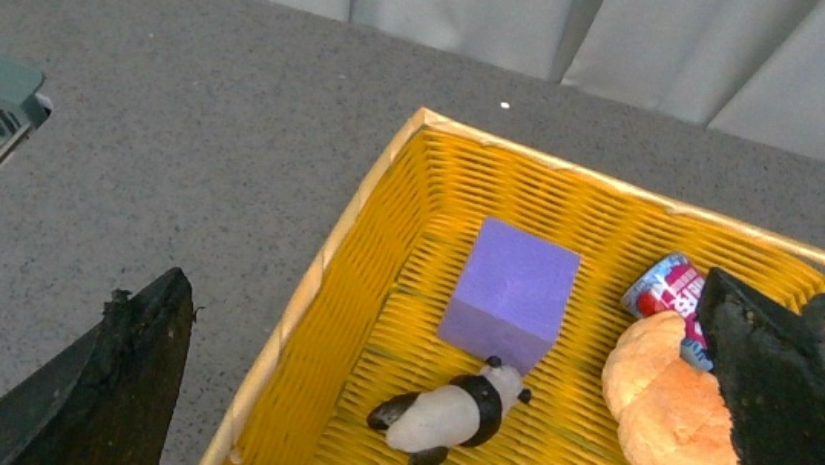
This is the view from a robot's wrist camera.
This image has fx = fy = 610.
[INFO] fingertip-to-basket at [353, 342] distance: 27.1cm
